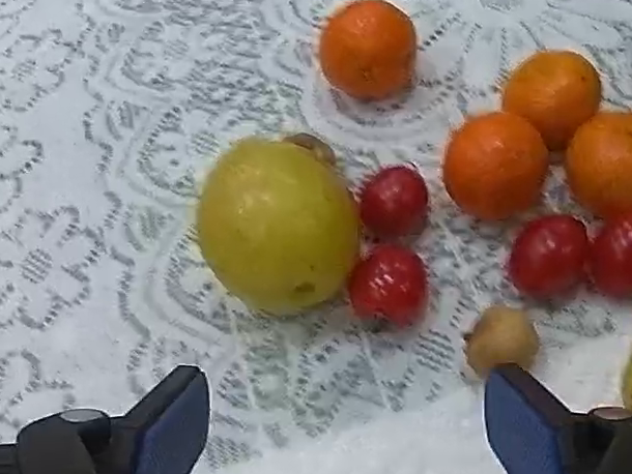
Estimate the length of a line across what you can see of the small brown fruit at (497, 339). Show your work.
Actual span ≈ 2.6 cm
Opposite edges: (465, 346), (536, 331)
Apparent span = sqrt((536 - 465)^2 + (346 - 331)^2) = 73 px
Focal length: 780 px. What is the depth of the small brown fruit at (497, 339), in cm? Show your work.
Depth = focal length * actual span / apparent span = 780 * 2.6 / 73 = 27.8 cm
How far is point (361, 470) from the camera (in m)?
0.269
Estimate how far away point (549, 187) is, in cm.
33.2
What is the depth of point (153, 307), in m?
0.319
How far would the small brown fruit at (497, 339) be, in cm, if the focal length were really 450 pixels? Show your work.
Depth = focal length * actual span / apparent span = 450 * 2.6 / 73 = 16.0 cm
